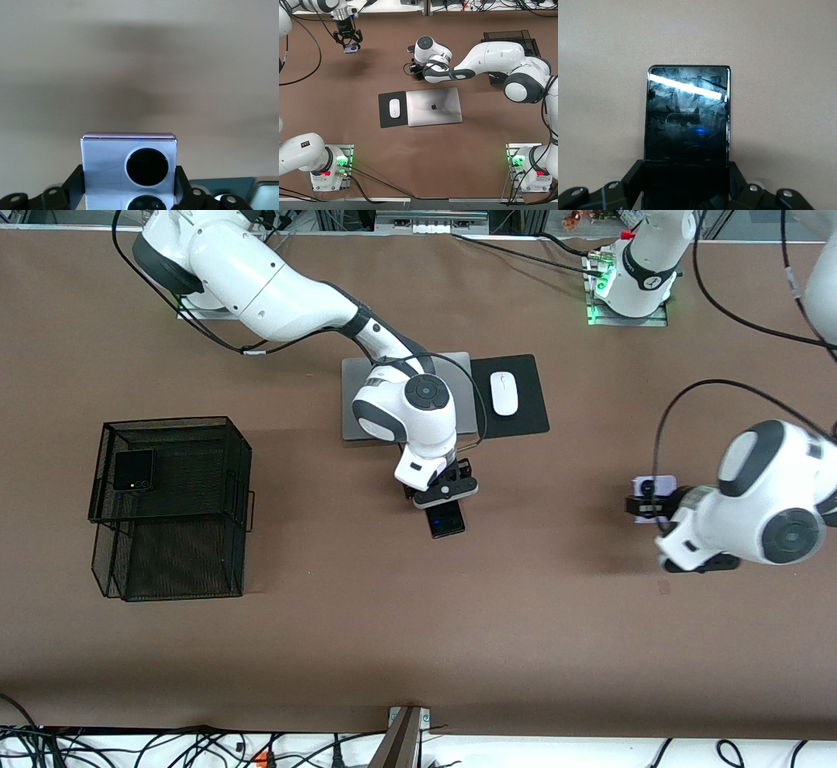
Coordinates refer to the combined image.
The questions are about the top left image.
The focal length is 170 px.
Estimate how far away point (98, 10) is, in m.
0.22
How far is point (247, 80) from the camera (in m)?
0.27
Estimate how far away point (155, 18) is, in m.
0.23
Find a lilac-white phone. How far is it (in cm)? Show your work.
Location: (128, 175)
Endpoints: (83, 171), (175, 171)
Apparent size = 175 - 83 = 92 px
Real size ≈ 7.3 cm
Depth = focal length · real size / apparent size = 170 · 7.3 / 92 = 13.5 cm
